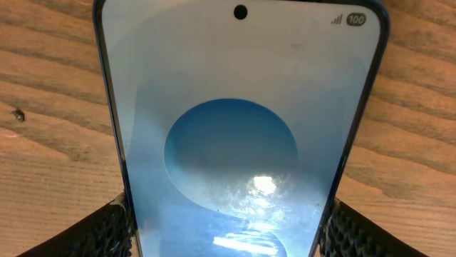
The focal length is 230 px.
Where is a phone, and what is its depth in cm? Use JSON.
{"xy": [239, 76], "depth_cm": 6.1}
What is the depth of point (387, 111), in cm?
10.4
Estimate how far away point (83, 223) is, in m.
0.069
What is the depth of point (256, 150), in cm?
7.2
